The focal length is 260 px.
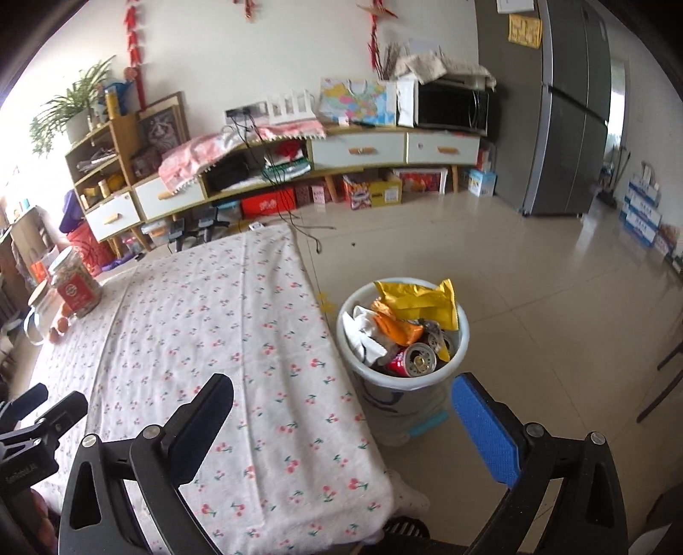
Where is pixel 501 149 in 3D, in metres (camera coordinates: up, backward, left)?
(0.908, -1.172, -0.949)

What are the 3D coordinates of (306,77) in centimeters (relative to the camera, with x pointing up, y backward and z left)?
(116.8, -100.2, 19.2)

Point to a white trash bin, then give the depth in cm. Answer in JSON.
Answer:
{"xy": [460, 337], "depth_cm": 33.9}

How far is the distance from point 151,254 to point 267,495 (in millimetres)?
1445

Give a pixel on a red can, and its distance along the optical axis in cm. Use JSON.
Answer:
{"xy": [416, 360], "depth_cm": 31.4}

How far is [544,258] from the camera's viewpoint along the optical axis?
943mm

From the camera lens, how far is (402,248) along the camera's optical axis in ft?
3.317

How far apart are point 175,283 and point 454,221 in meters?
1.186

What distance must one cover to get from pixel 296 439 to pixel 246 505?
0.090 meters

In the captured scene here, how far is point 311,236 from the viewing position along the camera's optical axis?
1107mm

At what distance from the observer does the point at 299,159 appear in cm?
111.9

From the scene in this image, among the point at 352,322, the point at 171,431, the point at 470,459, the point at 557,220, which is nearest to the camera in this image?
the point at 171,431

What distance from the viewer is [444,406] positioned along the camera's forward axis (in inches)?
17.19

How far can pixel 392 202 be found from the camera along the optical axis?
127.2 cm

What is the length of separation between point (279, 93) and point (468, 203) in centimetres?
120.1

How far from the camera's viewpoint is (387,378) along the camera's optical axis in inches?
11.83

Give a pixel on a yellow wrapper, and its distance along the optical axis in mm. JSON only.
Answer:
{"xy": [421, 296], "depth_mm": 355}

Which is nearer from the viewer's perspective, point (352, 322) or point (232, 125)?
point (352, 322)

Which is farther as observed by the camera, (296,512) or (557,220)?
(557,220)

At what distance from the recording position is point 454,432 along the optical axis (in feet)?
1.672
